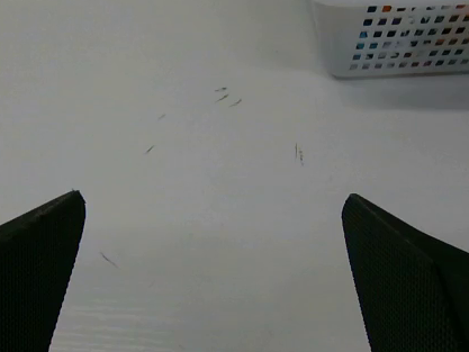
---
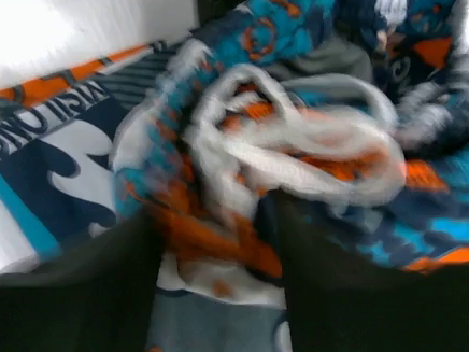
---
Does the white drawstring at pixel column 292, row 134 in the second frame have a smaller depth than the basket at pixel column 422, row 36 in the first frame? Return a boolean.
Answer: True
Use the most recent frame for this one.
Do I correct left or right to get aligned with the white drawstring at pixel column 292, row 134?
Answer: Right.
